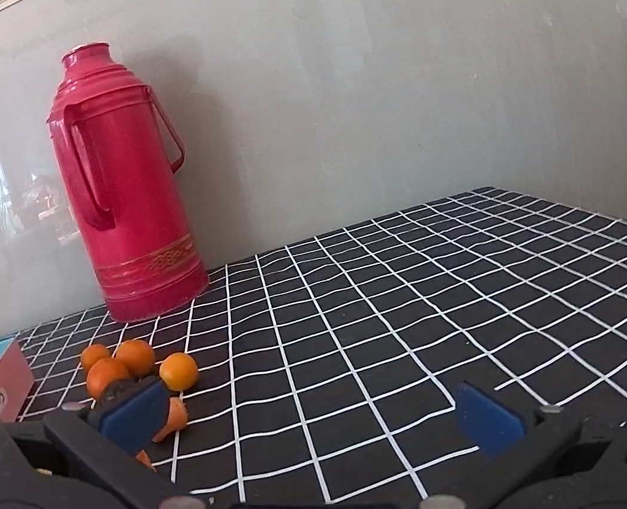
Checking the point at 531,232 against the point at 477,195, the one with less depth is the point at 531,232.
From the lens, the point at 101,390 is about 31.7 cm away.
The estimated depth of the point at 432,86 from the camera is 67.2 cm.
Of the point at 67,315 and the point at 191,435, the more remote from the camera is the point at 67,315.
